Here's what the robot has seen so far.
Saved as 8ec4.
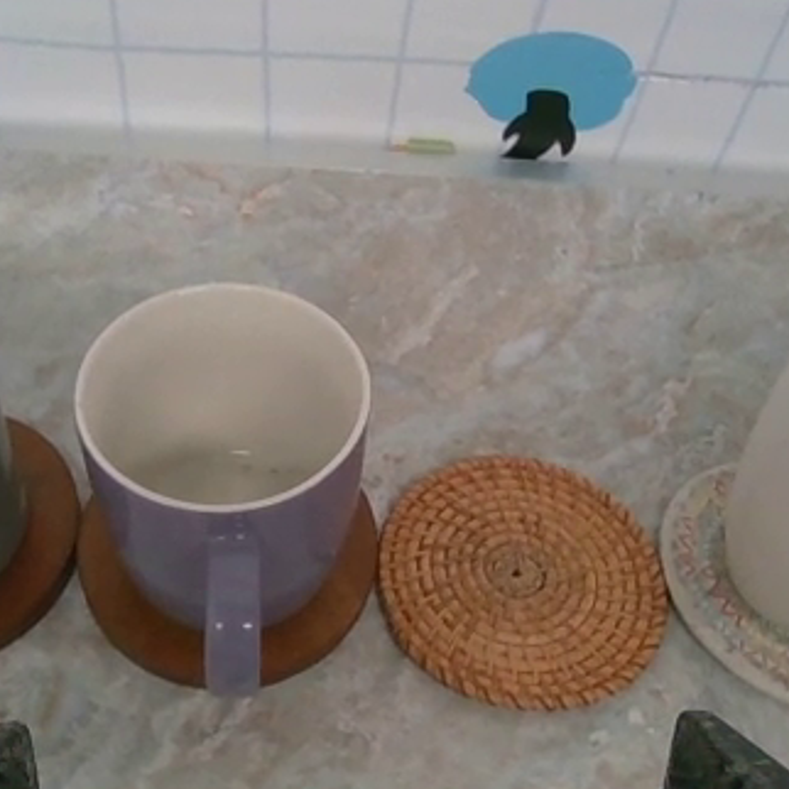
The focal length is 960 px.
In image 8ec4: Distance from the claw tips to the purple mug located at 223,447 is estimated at 26.7 centimetres.
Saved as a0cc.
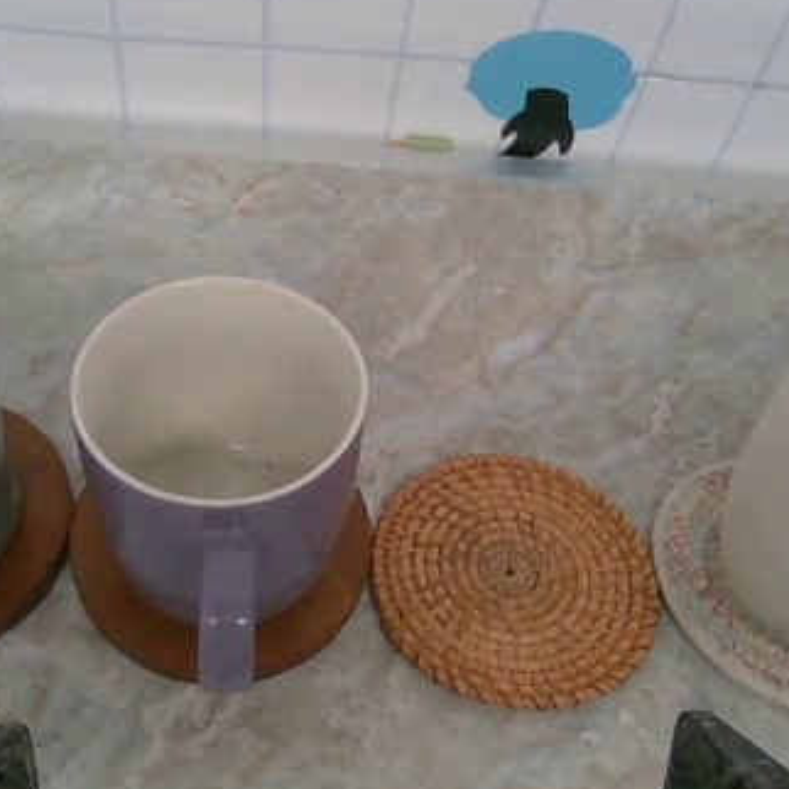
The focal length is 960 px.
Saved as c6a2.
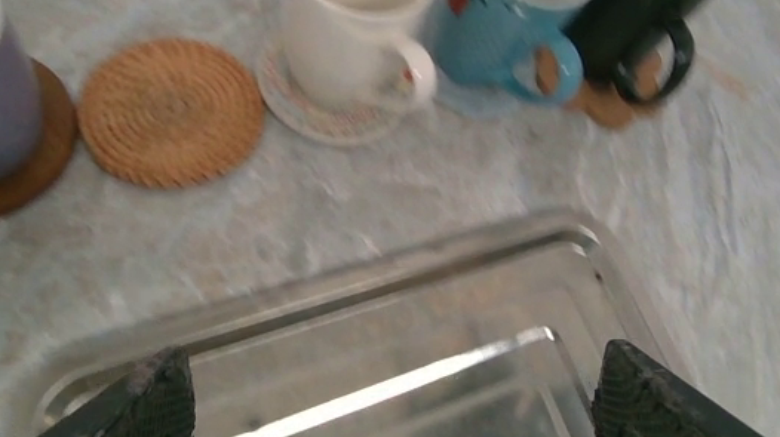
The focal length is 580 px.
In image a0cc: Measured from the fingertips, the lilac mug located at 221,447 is 26.7 centimetres away.
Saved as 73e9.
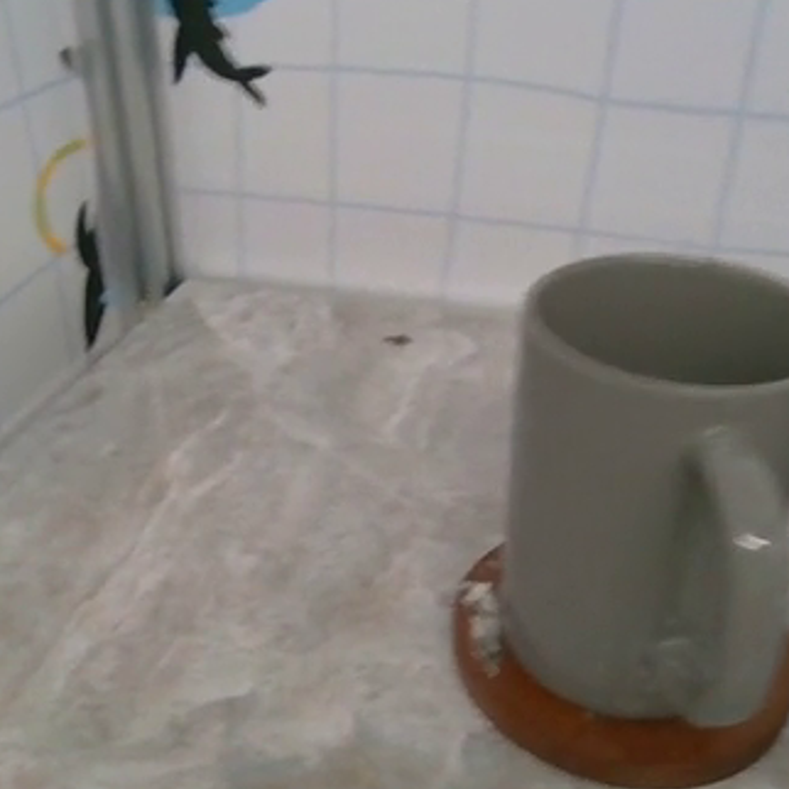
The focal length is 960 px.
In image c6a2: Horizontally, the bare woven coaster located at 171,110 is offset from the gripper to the left.
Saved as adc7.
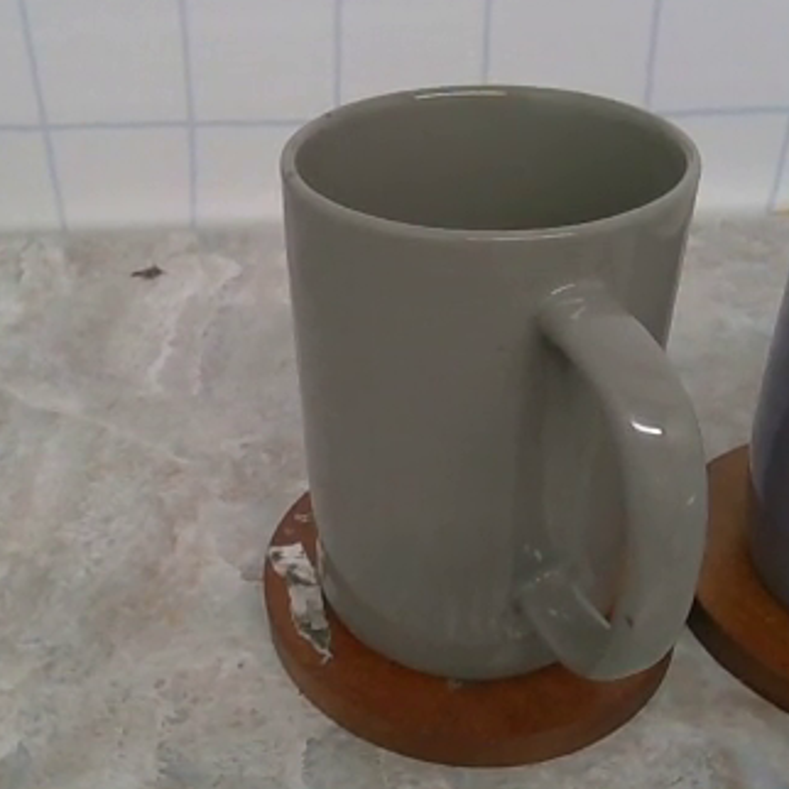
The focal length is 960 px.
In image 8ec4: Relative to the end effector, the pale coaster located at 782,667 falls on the right.
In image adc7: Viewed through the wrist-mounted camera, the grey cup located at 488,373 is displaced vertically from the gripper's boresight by 0.5 centimetres up.
